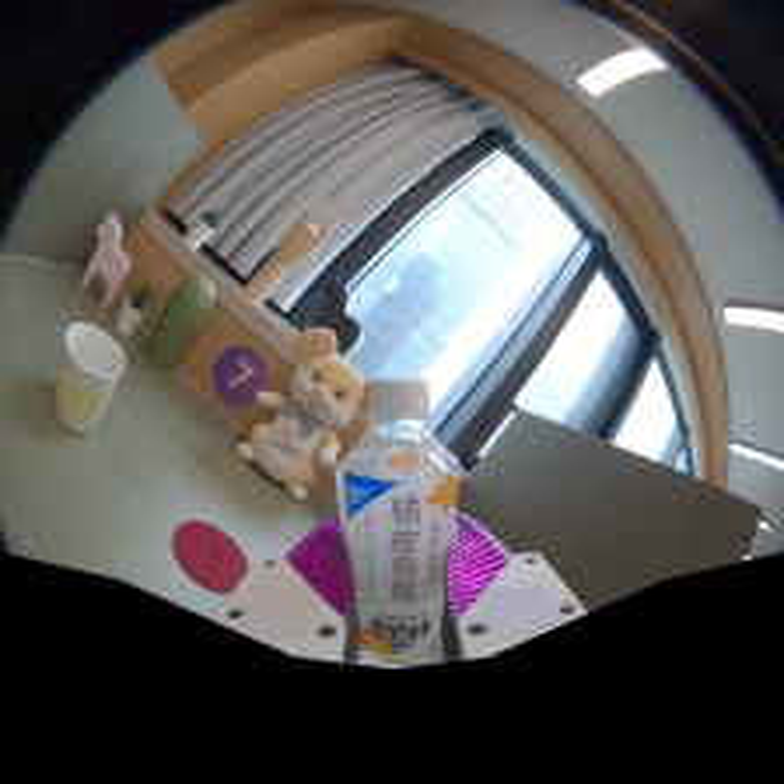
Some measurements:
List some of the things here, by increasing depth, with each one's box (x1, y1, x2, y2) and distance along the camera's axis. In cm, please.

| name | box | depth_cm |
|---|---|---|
| red round coaster | [172, 522, 248, 595] | 23.1 |
| green cactus | [147, 273, 217, 368] | 42.6 |
| plush toy | [238, 329, 364, 500] | 46.4 |
| small potted plant | [186, 210, 220, 252] | 48.9 |
| purple round sign | [214, 346, 266, 406] | 53.3 |
| wooden hand model | [245, 200, 343, 304] | 60.3 |
| black cat figurine | [312, 280, 360, 354] | 60.9 |

